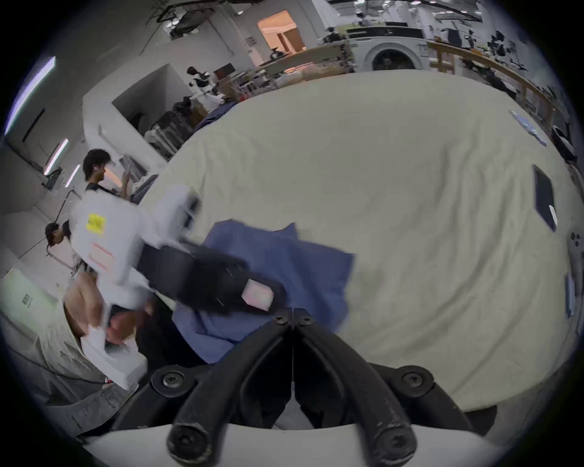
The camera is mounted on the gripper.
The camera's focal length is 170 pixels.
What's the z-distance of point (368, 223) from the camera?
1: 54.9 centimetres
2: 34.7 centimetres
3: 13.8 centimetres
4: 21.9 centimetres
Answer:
4: 21.9 centimetres
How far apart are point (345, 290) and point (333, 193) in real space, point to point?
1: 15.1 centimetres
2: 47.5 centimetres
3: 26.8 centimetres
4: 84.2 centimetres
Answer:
1: 15.1 centimetres
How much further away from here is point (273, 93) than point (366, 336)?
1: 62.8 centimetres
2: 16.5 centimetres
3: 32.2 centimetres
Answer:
1: 62.8 centimetres
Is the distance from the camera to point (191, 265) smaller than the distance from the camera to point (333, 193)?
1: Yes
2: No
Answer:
1: Yes
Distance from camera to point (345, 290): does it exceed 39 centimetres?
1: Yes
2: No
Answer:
2: No
